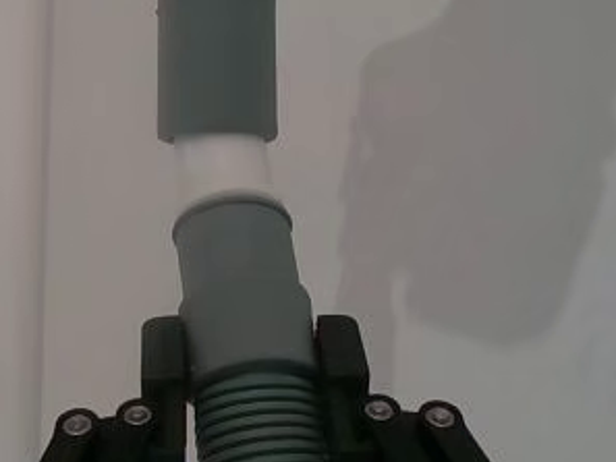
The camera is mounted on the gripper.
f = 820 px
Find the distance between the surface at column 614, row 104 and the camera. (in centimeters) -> 23.3cm
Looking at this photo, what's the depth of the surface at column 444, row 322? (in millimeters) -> 236mm
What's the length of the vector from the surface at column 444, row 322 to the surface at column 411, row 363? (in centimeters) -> 1.5cm
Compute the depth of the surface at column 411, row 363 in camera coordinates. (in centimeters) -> 23.7cm
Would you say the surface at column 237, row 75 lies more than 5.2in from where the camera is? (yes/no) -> yes
